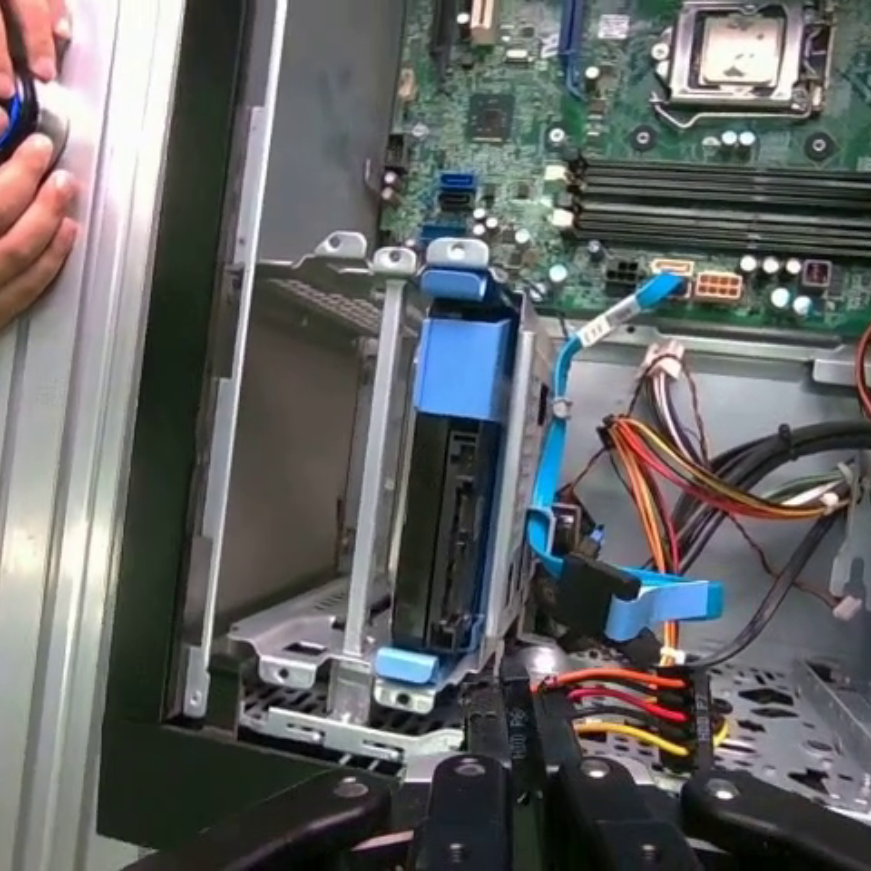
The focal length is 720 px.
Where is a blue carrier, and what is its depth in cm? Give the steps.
Position in the image: (434, 372)
Endpoints: (425, 683), (473, 268)
Apparent span = √((473 − 425)² + (683 − 268)²) = 418 px
Real span ≈ 11.2 cm
Distance from the camera = focal length × real span / apparent span = 720 × 11.2 / 418 = 19.3 cm
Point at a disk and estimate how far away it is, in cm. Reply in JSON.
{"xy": [450, 489], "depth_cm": 20.3}
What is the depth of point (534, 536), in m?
0.262
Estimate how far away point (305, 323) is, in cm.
29.1
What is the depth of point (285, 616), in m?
0.241
